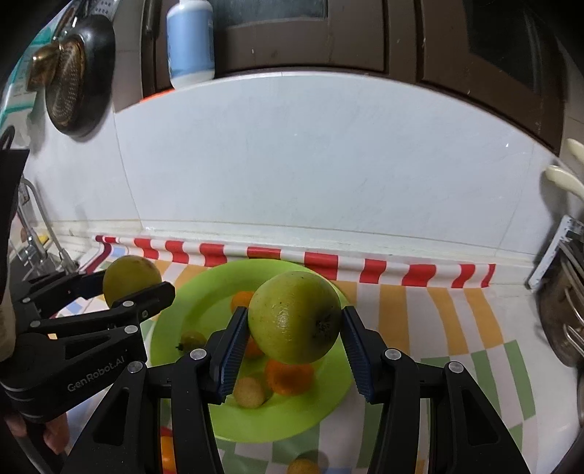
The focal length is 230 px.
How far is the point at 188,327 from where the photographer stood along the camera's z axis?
0.220 m

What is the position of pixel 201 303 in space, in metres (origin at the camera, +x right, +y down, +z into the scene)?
(-0.111, 0.063, 0.244)

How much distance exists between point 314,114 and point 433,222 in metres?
0.192

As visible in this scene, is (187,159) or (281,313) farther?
(187,159)

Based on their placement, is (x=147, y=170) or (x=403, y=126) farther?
(x=147, y=170)

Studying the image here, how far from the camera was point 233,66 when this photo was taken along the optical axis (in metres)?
0.214

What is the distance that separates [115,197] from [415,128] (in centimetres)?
44.6

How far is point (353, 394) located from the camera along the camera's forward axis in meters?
0.172

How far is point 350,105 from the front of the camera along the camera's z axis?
18.3 centimetres

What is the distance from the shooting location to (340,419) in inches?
6.04

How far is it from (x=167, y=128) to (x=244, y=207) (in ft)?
0.483

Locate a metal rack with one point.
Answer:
[562,292]

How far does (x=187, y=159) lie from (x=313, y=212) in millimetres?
172

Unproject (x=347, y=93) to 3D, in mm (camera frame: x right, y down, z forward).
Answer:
(51, -153, 176)

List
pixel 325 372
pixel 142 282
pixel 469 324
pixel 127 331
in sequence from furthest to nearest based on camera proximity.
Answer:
pixel 469 324
pixel 325 372
pixel 142 282
pixel 127 331

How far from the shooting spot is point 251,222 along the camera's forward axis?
28.5 centimetres

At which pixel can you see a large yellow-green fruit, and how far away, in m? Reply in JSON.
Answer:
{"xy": [295, 317], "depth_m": 0.091}

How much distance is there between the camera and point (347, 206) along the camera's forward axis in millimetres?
254

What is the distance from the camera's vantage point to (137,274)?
12.3cm

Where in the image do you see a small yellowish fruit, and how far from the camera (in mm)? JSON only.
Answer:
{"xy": [249, 393], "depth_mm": 153}
